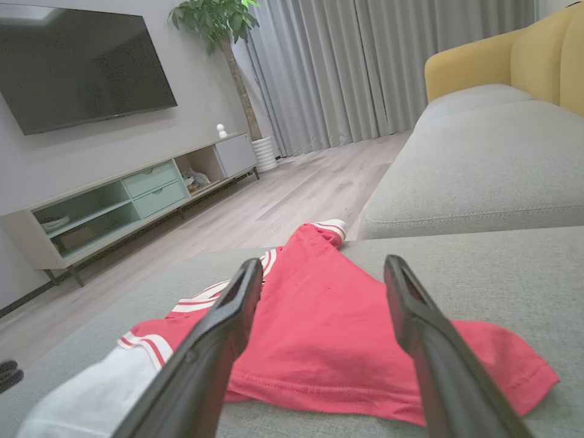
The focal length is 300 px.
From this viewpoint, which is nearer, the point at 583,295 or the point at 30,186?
the point at 583,295

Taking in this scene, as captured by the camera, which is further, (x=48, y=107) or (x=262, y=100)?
(x=262, y=100)

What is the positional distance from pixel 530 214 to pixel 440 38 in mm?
3215

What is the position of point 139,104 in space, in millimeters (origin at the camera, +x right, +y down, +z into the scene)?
(-1167, -878, 2482)

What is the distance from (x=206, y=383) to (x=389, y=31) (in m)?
3.720

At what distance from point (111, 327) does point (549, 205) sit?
0.673 metres

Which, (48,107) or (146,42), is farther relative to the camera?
(146,42)

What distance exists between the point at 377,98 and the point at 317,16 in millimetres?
1060

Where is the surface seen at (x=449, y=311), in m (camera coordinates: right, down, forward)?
(0.131, 0.076, 0.233)

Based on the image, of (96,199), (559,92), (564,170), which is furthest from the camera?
(96,199)

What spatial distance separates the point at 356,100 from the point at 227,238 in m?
2.491

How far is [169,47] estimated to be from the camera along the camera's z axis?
113.15 inches

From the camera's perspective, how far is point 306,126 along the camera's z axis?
3.864 m

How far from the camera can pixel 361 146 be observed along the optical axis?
324.4 centimetres

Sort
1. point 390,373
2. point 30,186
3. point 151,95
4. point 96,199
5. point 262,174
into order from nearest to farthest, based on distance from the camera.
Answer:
point 390,373
point 30,186
point 96,199
point 151,95
point 262,174

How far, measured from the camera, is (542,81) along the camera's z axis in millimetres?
1259

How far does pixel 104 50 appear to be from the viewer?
228.9cm

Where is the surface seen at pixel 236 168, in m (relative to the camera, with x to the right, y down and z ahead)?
(-0.514, -0.469, 2.922)

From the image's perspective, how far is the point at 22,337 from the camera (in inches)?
55.55

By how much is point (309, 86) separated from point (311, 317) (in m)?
3.772

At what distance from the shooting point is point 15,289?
1.793 meters

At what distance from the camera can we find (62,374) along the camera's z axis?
1.152 feet

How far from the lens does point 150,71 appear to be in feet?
8.499
